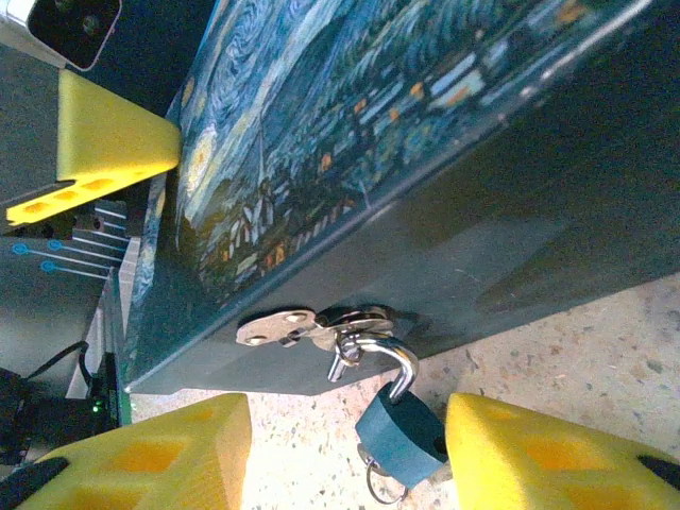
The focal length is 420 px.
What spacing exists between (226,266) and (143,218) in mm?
171

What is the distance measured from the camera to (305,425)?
0.576 ft

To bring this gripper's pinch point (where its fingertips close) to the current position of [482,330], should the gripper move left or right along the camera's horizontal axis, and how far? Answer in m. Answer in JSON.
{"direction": "right", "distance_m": 0.037}

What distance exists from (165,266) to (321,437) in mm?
91

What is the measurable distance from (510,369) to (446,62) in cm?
8.8

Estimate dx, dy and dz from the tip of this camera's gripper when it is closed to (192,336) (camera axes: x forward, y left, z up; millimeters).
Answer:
(4, 36, 17)

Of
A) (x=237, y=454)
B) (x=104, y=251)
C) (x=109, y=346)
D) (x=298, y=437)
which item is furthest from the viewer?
(x=104, y=251)

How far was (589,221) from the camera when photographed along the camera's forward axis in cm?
6.3

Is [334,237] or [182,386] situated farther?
[182,386]

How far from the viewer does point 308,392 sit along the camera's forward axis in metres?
0.168

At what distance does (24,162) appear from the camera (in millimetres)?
127

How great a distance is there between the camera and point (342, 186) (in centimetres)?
6.2

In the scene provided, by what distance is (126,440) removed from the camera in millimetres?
71

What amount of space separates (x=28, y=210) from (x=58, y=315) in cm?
64.7

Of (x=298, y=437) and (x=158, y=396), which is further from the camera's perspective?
(x=158, y=396)

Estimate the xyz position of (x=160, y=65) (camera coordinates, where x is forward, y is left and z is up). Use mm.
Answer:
(601, 263, 283)

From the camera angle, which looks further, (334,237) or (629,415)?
(629,415)

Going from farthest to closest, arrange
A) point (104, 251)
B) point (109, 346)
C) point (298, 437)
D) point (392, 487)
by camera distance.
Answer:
point (104, 251)
point (109, 346)
point (298, 437)
point (392, 487)

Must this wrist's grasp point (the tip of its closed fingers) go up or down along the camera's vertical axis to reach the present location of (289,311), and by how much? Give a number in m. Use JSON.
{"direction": "up", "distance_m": 0.024}

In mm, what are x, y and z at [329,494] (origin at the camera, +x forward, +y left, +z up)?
(154, 4, -88)

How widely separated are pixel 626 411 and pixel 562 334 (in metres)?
0.021

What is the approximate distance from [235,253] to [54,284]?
70.8cm

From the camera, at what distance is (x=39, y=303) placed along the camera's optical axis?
0.651 m

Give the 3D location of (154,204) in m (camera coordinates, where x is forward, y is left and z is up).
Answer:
(0.164, 0.074, 0.022)

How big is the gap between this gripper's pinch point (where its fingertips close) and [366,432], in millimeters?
30

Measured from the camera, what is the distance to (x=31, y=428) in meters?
0.377

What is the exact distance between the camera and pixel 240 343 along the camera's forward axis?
0.098 meters
